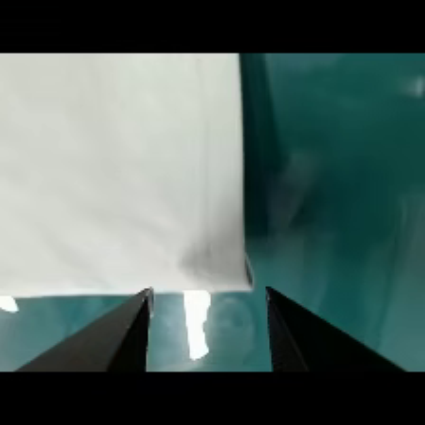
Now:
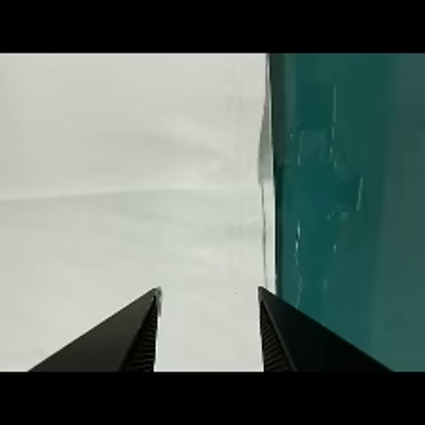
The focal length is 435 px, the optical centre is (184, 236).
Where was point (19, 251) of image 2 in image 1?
out of view
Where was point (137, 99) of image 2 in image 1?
out of view
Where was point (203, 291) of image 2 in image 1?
[188, 146]
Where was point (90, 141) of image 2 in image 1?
out of view
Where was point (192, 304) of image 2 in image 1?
[168, 170]
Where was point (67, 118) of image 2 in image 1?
out of view
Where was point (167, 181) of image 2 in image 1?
out of view
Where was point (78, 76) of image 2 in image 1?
out of view
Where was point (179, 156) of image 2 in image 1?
out of view
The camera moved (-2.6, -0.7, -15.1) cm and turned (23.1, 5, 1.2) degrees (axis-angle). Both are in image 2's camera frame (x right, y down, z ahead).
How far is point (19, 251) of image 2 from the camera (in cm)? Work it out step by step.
Match in image 1: out of view, so can't triangulate
Estimated depth ≈ 31.6 cm
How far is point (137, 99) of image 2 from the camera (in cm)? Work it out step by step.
Match in image 1: out of view, so can't triangulate
Estimated depth ≈ 27.9 cm
